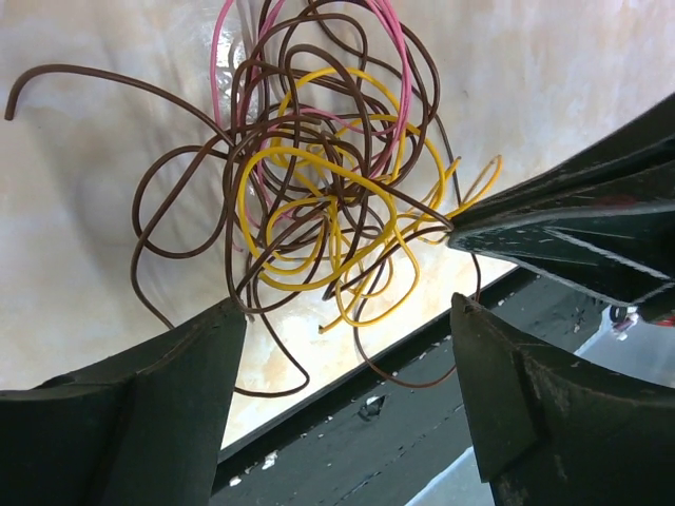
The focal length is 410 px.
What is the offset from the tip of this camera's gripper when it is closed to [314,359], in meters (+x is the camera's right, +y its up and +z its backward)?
(-0.015, -0.034, -0.056)

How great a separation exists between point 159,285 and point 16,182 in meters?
0.053

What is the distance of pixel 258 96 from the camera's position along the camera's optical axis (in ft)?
0.487

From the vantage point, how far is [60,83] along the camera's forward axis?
0.115 m

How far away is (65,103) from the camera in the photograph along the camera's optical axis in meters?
0.117

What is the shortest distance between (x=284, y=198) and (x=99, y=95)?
0.228 feet

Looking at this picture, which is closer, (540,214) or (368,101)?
(540,214)

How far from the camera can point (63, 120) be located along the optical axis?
11.8 centimetres

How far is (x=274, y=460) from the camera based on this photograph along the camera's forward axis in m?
0.208

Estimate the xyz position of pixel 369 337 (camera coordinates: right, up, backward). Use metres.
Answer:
(0.014, -0.046, -0.224)

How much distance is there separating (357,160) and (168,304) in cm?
9.1

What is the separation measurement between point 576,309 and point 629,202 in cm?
26.9

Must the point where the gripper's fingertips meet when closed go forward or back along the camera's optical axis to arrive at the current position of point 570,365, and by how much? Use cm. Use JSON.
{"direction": "back", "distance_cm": 6.6}

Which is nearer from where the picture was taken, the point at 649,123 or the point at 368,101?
the point at 649,123

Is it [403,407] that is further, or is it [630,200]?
[403,407]

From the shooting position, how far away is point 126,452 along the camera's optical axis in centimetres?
6.9

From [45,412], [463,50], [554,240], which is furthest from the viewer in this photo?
[463,50]

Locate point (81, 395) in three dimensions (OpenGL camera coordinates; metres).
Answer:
(-0.039, -0.021, -0.060)

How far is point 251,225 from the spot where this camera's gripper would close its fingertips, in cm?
4.9

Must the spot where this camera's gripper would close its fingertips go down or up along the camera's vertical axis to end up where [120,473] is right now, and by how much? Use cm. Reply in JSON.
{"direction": "down", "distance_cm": 1.8}

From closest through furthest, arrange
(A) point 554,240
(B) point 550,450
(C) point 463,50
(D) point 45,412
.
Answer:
1. (D) point 45,412
2. (B) point 550,450
3. (A) point 554,240
4. (C) point 463,50

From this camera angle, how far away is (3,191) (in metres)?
0.115

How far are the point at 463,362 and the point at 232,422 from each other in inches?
4.54

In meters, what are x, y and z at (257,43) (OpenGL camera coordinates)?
(-0.029, 0.071, -0.137)

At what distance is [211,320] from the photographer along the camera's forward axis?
0.116m

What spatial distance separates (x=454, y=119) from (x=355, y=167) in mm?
71

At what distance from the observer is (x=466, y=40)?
0.651 feet
